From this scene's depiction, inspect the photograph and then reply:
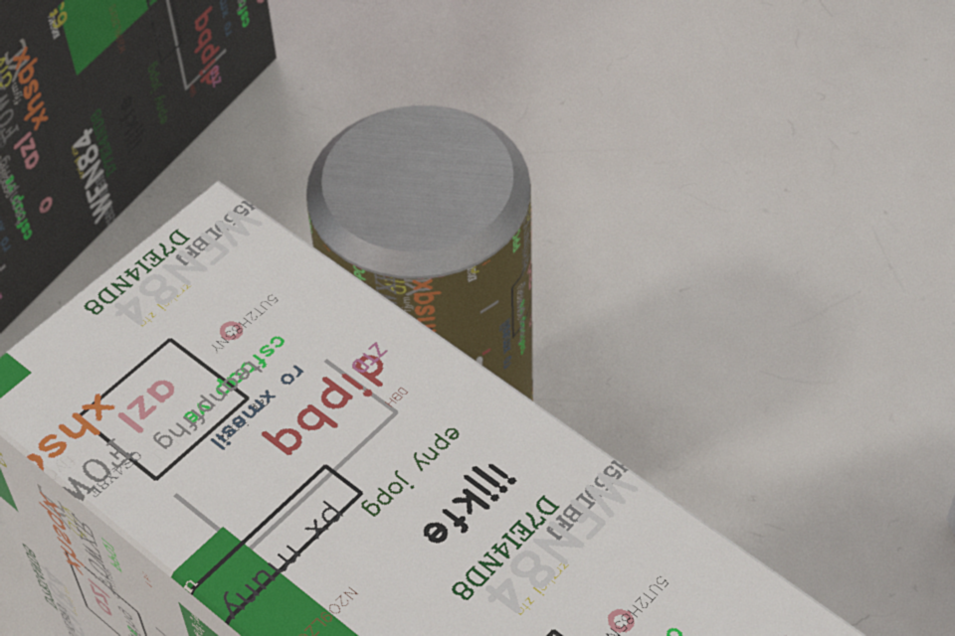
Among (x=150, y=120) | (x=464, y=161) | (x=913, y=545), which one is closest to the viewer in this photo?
(x=464, y=161)

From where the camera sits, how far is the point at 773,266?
2.010ft

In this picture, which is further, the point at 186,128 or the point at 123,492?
the point at 186,128

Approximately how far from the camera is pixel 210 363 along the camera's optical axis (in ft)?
1.076

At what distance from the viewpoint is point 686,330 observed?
0.599 metres

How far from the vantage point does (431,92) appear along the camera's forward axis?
0.661 metres

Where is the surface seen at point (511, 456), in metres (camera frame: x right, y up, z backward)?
(0.005, -0.022, -0.315)

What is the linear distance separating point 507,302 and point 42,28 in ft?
0.561

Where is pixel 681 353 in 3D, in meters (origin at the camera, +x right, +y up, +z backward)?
(0.062, -0.011, -0.594)

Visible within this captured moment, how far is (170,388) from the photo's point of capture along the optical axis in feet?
1.067

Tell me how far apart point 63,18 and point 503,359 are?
0.172 m

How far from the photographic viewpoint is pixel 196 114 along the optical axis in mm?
644

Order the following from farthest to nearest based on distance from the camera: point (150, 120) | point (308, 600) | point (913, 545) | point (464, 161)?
point (150, 120) → point (913, 545) → point (464, 161) → point (308, 600)

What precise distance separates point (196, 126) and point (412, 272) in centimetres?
21.9

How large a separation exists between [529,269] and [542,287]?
12.9cm

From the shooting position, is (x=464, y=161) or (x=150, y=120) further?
(x=150, y=120)

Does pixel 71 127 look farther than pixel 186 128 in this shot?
No

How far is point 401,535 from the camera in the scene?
30.7 cm

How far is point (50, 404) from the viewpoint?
1.062 ft

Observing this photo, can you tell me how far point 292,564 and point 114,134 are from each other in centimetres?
32.9

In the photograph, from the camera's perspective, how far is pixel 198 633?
315 millimetres

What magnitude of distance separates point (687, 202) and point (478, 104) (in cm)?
8.0

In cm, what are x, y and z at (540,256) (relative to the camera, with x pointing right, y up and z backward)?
(2.0, 1.9, -61.7)
